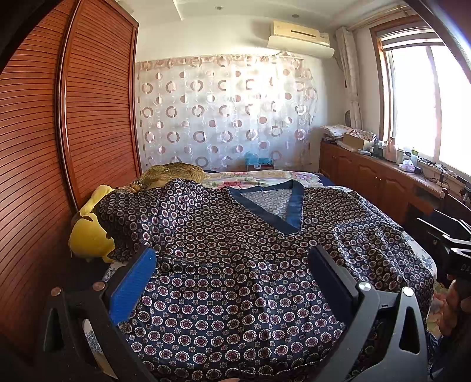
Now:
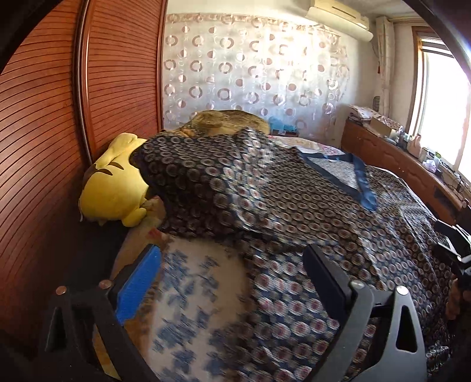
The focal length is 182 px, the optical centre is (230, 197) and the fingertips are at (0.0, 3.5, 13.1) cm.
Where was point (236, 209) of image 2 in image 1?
[144, 242]
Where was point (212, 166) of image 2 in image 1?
[133, 214]
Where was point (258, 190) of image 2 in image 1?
[172, 228]
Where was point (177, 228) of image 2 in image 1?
[116, 255]
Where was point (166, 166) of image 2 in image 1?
[108, 216]
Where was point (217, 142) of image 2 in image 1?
[148, 195]
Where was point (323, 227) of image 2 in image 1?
[221, 253]
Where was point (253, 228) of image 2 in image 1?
[158, 254]
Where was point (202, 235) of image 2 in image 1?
[128, 259]
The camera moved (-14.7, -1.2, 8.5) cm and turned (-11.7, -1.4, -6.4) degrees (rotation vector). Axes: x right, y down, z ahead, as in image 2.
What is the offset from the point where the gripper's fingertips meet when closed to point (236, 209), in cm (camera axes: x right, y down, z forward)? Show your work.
In image 1: (144, 242)
Lens distortion: too large to triangulate
Estimated depth ~ 20.0 cm
Right of the camera = (x - centre x) * depth / focal length = (236 - 230) * 20.0 / 182 = 0.7 cm
Down from the camera = (y - centre y) * depth / focal length = (209 - 197) * 20.0 / 182 = 1.3 cm
Offset = (right, down, depth) - fingertips = (0.7, 1.3, 20.0) - (0.0, 3.5, 13.1) = (0.7, -2.2, 6.9) cm
Between the fingers? no
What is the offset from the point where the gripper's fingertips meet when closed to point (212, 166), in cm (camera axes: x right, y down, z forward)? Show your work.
In image 1: (133, 214)
Lens distortion: too large to triangulate
Estimated depth ~ 22.0 cm
Right of the camera = (x - centre x) * depth / focal length = (212 - 230) * 22.0 / 182 = -2.2 cm
Down from the camera = (y - centre y) * depth / focal length = (166 - 197) * 22.0 / 182 = -3.7 cm
Offset = (right, down, depth) - fingertips = (-2.2, -3.7, 22.0) - (0.0, 3.5, 13.1) = (-2.2, -7.2, 8.9) cm
Between the fingers? no
